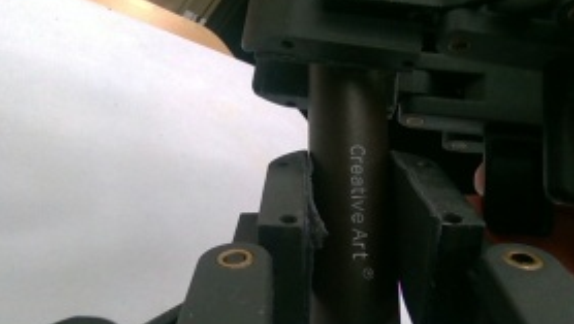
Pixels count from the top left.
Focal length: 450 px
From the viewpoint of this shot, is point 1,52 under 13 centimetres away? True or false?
False.
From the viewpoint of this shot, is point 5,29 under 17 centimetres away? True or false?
False.
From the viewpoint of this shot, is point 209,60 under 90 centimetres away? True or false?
True.
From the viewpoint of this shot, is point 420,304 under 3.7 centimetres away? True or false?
False.
